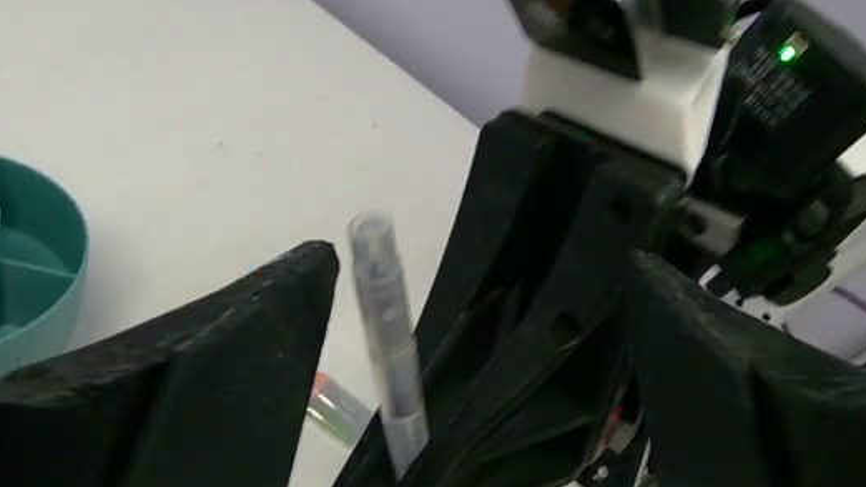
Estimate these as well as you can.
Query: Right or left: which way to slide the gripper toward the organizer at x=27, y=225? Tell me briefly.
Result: Left, as far as I can tell.
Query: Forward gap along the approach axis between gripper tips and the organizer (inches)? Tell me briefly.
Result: 6.9 inches or so.
